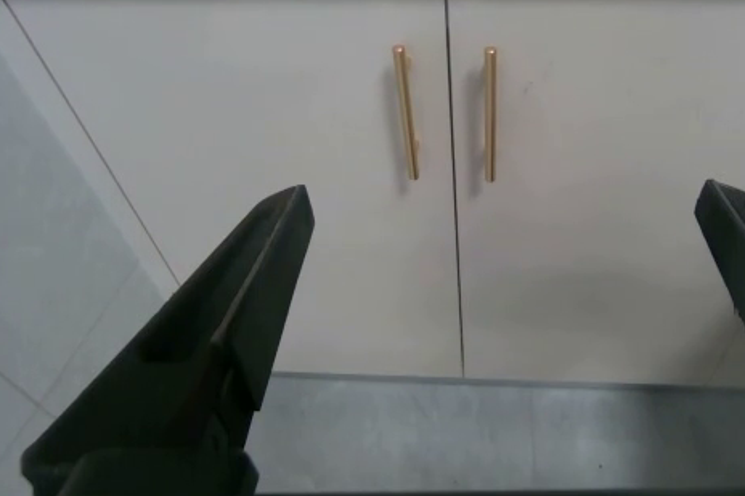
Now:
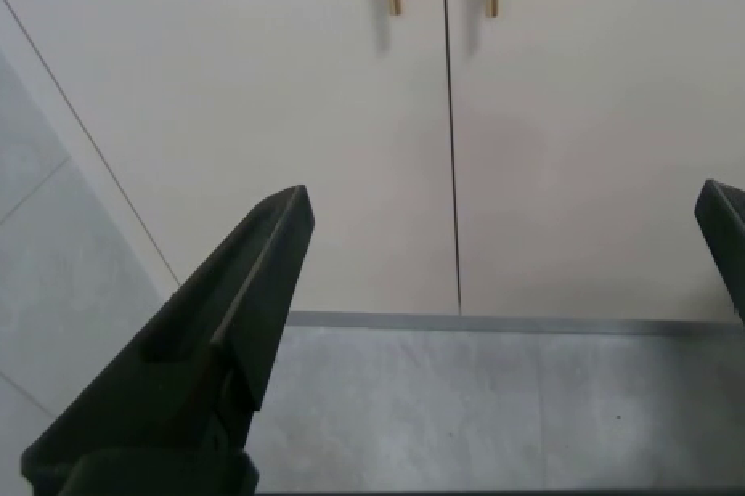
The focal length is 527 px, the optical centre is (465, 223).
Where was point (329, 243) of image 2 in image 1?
[352, 325]
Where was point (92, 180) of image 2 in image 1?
[153, 278]
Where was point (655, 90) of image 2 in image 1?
[625, 222]
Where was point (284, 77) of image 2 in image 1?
[320, 210]
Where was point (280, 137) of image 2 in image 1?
[314, 250]
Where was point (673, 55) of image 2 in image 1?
[639, 199]
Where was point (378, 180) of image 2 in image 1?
[395, 281]
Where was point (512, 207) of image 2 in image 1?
[508, 301]
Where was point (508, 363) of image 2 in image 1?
[505, 416]
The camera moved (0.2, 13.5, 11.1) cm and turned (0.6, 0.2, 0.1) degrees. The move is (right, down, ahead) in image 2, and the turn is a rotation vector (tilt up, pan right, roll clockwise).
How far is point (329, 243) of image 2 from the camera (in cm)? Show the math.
Match in image 1: (352, 325)
Lens distortion: small
Without the rotation = (352, 325) rotated by (-0.6, -0.2, -0.1) degrees = (350, 331)
Shift in y = 331 - 243 = 88 px
Pixels from centre = 331 - 223 = 108 px
Depth = (focal length * move down - pixels from centre * move ahead) / shift = (527 * 13.5 - 108 * 11.1) / 88 = (7114.5 - 1198.8) / 88 = 5915.7 / 88 = 67.2 cm
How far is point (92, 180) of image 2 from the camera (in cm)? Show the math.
Match in image 1: (153, 278)
Lens distortion: small
Without the rotation = (153, 278) rotated by (-0.6, -0.2, -0.1) degrees = (150, 284)
Shift in y = 284 - 180 = 104 px
Pixels from centre = 284 - 223 = 61 px
Depth = (focal length * move down - pixels from centre * move ahead) / shift = (527 * 13.5 - 61 * 11.1) / 104 = (7114.5 - 677.1) / 104 = 6437.4 / 104 = 61.9 cm
